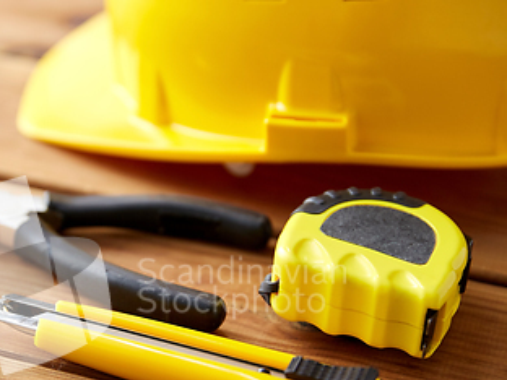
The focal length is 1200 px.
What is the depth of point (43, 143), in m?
0.633
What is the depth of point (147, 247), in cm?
55.2
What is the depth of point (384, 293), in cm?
45.9
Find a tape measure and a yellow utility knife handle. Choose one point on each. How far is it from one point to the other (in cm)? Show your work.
Tape measure: at (371, 268), depth ≈ 46.3 cm
Yellow utility knife handle: at (208, 379), depth ≈ 44.5 cm
Offset in the image plane ≈ 7.6 cm
Depth offset = 46.3 - 44.5 = 1.8 cm
Straight-line distance = √(offset in the image plane² + depth offset²) = √(7.6² + 1.8²) = 7.8 cm
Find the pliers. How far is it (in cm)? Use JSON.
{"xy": [104, 213], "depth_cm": 55.2}
